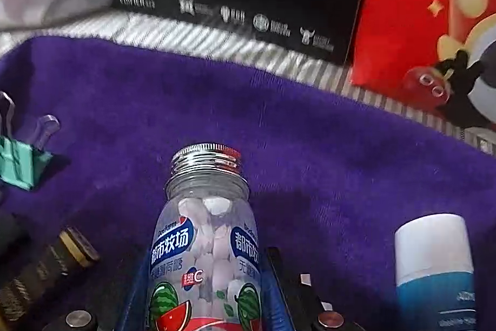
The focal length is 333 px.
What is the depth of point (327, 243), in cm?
14.7
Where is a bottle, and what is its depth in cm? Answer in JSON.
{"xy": [203, 262], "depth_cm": 9.3}
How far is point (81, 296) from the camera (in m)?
0.142
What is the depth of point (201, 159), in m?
0.124
